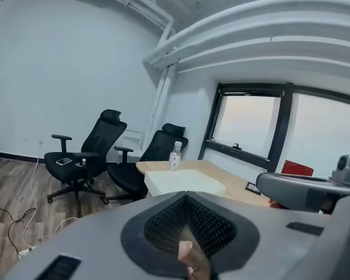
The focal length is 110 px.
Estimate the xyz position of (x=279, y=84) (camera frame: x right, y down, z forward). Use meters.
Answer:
(1.148, -0.621, 0.867)

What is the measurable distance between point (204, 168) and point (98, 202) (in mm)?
1262

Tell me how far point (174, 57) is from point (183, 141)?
1.218m

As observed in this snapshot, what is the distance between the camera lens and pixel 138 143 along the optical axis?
2101 mm

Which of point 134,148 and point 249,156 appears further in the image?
point 134,148

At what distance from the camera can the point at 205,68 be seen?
1372 millimetres

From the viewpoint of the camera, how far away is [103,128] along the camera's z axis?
4.320 ft

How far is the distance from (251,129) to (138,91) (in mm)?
1905

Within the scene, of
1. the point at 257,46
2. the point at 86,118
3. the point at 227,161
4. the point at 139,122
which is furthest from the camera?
the point at 139,122

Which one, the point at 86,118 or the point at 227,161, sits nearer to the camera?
the point at 227,161

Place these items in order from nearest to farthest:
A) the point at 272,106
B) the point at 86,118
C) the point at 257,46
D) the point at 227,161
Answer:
the point at 257,46 → the point at 272,106 → the point at 227,161 → the point at 86,118

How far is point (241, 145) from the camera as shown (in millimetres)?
1244

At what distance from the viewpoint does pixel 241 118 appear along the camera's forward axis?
1253 millimetres

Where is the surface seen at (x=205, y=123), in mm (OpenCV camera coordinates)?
(420, -233, 1503)

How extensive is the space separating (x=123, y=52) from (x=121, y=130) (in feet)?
4.640

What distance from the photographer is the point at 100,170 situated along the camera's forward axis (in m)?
1.119

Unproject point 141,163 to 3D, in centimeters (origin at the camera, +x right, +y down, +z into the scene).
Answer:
(-22.4, 16.0, 75.3)

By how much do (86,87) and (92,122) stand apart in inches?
21.21

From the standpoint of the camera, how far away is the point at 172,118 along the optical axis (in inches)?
70.98

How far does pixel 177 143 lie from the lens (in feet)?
2.177

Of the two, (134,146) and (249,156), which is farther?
(134,146)

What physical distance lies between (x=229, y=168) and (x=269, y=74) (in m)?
1.197

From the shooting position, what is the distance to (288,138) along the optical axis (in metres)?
0.833
